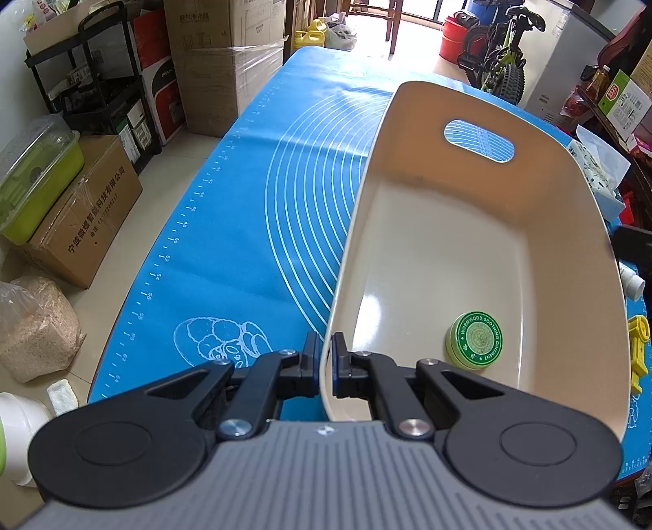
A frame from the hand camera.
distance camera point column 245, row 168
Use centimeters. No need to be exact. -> 32 cm.
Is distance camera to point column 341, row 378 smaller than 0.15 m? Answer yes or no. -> Yes.
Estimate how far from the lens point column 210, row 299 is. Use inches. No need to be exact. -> 10 in.
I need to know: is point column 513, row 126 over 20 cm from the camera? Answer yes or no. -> Yes.
